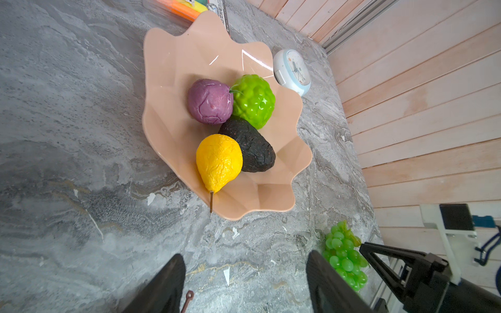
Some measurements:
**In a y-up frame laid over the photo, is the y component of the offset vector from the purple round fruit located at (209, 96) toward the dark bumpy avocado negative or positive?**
negative

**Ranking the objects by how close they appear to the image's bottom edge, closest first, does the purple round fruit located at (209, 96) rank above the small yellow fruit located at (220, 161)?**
no

